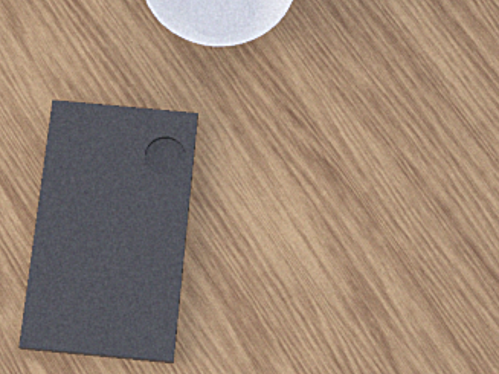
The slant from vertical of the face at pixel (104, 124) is 90°.
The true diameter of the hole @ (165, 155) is 0.026 metres.
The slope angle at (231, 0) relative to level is 0°.
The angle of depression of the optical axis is 71°.
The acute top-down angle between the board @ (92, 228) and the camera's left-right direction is 86°.
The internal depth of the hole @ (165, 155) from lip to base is 0.004 metres.
